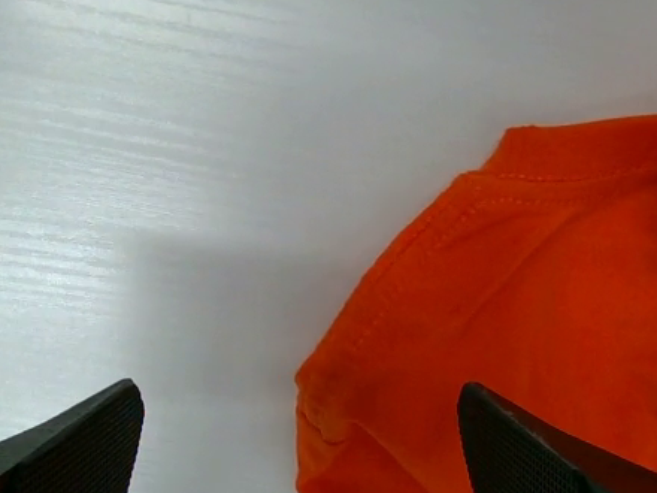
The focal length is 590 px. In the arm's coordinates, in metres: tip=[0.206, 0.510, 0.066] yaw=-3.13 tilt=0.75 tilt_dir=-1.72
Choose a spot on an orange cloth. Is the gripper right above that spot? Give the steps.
Orange cloth: pixel (592, 275)
Going straight down, the gripper lands at: (278, 362)
Error right in the picture ≈ 0.106 m
Error up in the picture ≈ 0.029 m
Picture right, in the arm's axes = (cos(yaw), sin(yaw)) = (cos(-3.13), sin(-3.13)) = (-1.000, -0.012)
Picture up, in the arm's axes = (-sin(yaw), cos(yaw)) = (0.012, -1.000)
Move = error right × picture right + error up × picture up = 0.106 × (-1.000, -0.012) + 0.029 × (0.012, -1.000) = (-0.106, -0.030) m
Goal = tip + move = (0.206, 0.510) + (-0.106, -0.030) = (0.100, 0.480) m
Distance to move = √((-0.106)² + (-0.030)²) = 0.110 m
Lined up (within 0.02 m)? 0.110 ≥ 0.02, so no
